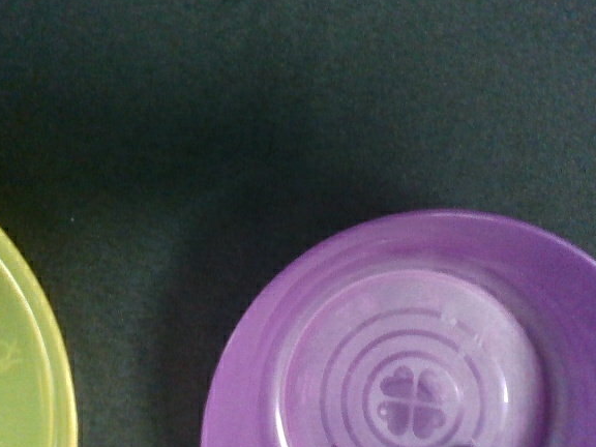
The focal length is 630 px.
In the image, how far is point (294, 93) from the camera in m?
0.20

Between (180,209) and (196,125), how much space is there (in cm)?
2.8

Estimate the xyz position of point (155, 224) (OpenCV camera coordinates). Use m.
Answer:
(-0.046, 0.000, 0.203)

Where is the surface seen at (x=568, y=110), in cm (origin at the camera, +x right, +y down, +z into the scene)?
(8.6, -3.6, 20.2)

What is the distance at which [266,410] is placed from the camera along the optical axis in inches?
7.76

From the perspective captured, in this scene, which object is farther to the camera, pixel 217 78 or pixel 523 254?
pixel 217 78

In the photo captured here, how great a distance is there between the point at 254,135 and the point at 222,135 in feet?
0.03

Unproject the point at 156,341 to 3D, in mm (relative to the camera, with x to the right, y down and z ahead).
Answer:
(-46, 38, 203)

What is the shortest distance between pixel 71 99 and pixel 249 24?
0.204ft

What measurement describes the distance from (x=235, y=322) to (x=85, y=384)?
52 mm

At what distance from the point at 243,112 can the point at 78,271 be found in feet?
0.24

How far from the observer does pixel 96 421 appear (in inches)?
8.00

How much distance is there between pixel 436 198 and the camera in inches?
7.98

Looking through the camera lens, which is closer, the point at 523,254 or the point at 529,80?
the point at 523,254

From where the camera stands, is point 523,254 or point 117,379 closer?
point 523,254

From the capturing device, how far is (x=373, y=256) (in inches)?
7.58

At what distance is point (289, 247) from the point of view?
0.20 metres

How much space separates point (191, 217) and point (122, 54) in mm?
57

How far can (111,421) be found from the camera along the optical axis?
0.20 meters

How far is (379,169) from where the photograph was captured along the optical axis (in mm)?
203

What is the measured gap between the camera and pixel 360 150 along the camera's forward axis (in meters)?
0.20
